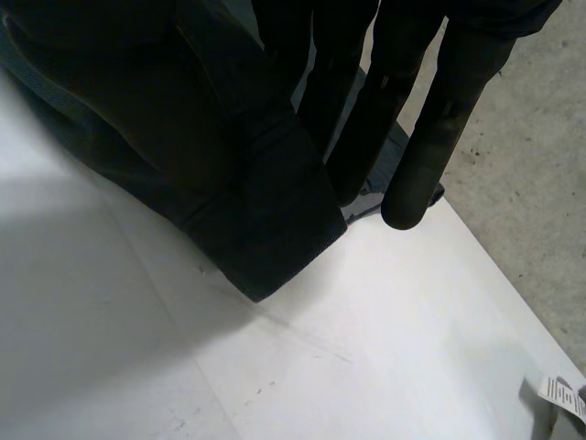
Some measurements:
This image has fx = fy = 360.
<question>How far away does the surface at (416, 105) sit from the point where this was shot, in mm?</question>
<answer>604</answer>
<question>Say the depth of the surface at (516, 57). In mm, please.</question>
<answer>514</answer>
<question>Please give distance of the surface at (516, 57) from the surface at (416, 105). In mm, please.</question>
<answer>152</answer>
